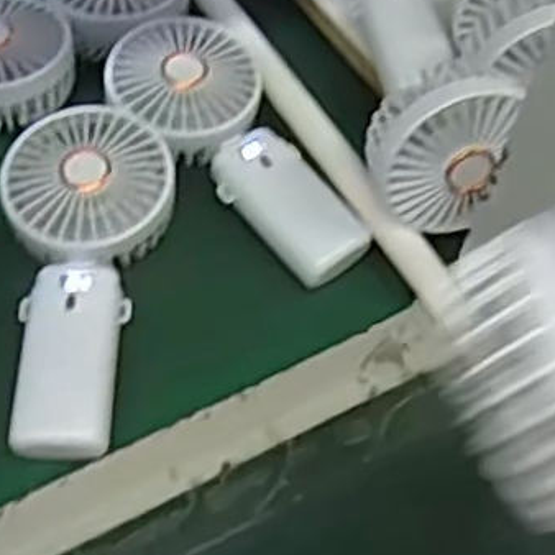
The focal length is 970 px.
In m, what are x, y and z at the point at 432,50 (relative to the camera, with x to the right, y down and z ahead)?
(0.090, -0.131, 0.553)

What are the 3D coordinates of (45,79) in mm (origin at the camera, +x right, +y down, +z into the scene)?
(-130, -110, 532)

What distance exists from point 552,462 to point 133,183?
0.30 metres

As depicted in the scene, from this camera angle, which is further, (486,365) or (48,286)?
(48,286)

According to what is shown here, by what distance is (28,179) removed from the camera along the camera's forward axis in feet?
1.63

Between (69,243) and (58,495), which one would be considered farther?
(69,243)

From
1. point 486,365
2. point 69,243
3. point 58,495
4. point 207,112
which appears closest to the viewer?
point 486,365

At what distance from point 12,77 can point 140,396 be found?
192 millimetres

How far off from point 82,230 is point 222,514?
0.509 feet

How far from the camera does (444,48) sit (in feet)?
1.81

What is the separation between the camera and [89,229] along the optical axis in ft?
1.59

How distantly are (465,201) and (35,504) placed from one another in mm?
251

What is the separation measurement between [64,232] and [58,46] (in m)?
0.12

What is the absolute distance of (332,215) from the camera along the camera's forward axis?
20.44 inches

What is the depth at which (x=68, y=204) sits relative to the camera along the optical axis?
0.49 m

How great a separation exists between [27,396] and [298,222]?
0.541 ft

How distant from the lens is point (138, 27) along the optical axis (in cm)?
55.4

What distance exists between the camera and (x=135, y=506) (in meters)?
0.44

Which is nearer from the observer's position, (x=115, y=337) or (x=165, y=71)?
(x=115, y=337)

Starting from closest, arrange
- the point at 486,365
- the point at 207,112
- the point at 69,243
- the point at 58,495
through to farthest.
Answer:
1. the point at 486,365
2. the point at 58,495
3. the point at 69,243
4. the point at 207,112

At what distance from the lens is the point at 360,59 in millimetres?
577

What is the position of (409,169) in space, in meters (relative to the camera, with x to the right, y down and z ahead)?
(0.065, -0.053, 0.474)

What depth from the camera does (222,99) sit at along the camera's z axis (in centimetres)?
53.9
